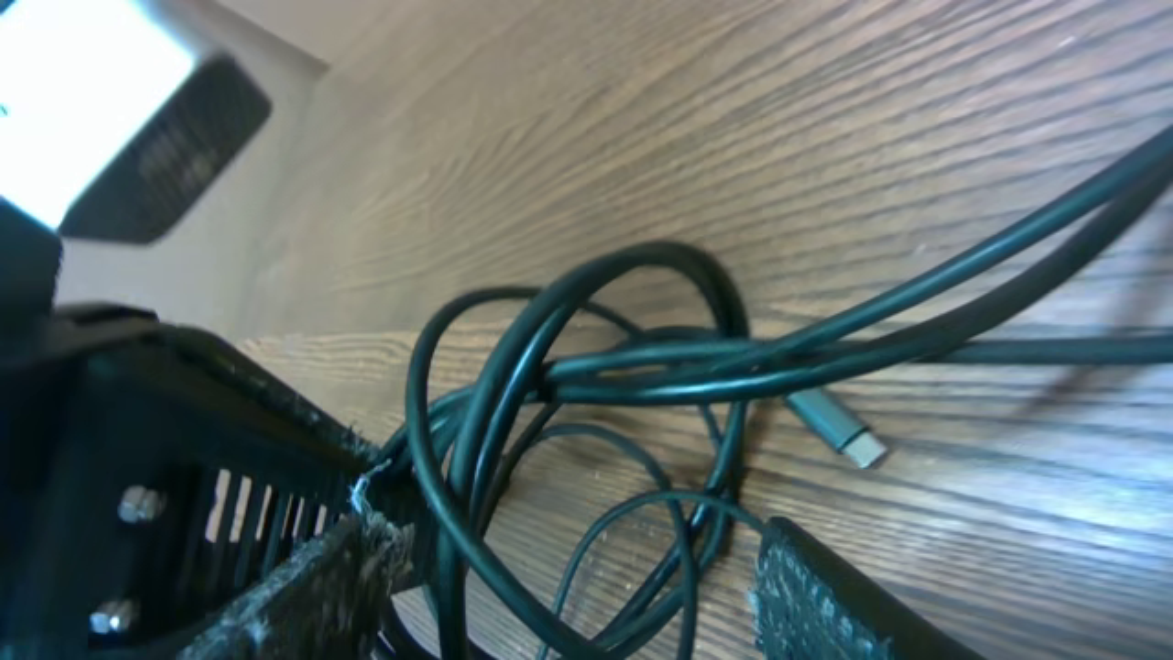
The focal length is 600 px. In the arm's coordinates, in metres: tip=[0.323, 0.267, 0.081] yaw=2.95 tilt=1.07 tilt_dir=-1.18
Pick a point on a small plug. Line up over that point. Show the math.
Small plug: at (829, 418)
Where the gripper would land: (834, 556)
Offset right in the image ≈ 0.005 m
Offset up in the image ≈ 0.035 m
Image right, in the arm's axes = (cos(yaw), sin(yaw)) = (cos(2.95), sin(2.95)) = (-0.982, 0.190)
Image up, in the arm's axes = (-sin(yaw), cos(yaw)) = (-0.190, -0.982)
Move = offset right · image right + offset up · image up = 0.005 · (-0.982, 0.190) + 0.035 · (-0.190, -0.982) = (-0.012, -0.033) m
Target = tip + move = (0.323, 0.267) + (-0.012, -0.033) = (0.311, 0.234) m
Distance to move = √((-0.012)² + (-0.033)²) = 0.035 m
Already lined up (within 0.02 m)? 0.035 ≥ 0.02, so no
